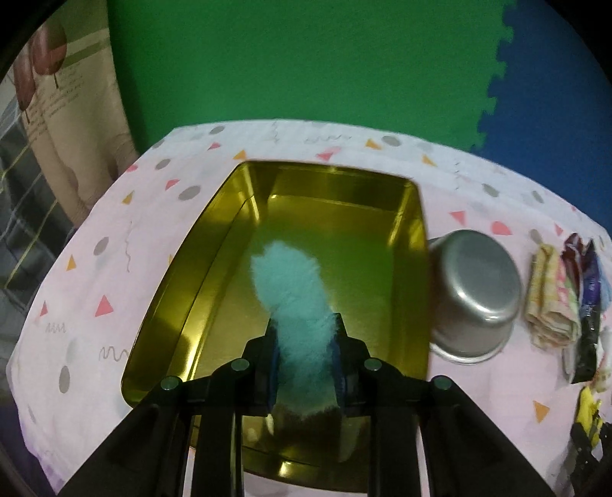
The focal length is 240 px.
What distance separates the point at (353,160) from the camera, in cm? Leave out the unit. 28.9
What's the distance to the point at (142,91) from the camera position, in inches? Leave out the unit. 14.0
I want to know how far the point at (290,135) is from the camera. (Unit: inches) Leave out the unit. 13.2
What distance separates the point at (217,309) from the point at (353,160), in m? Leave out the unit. 0.245
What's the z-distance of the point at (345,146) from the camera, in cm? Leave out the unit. 31.0
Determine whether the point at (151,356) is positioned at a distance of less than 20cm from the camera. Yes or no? yes
